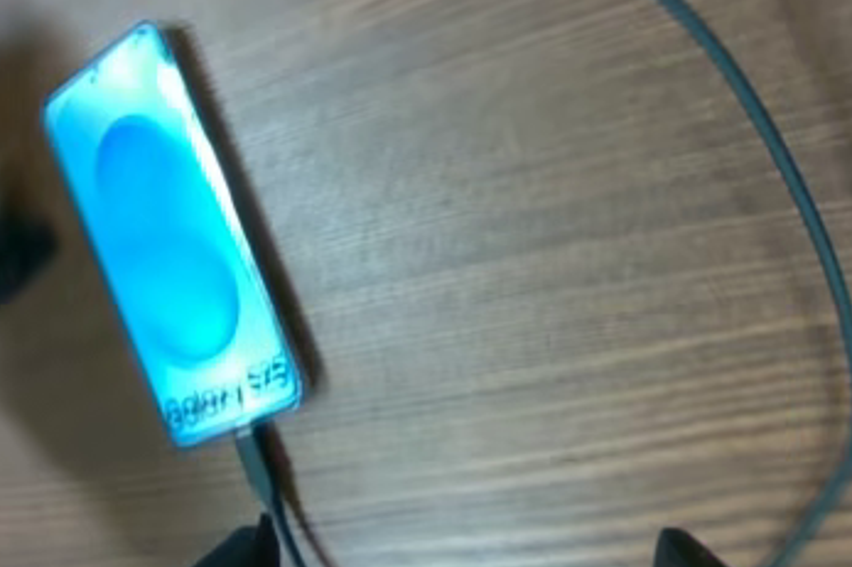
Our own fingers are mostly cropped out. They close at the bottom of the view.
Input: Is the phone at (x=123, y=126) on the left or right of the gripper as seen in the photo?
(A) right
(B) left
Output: B
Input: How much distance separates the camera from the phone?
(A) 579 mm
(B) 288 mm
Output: B
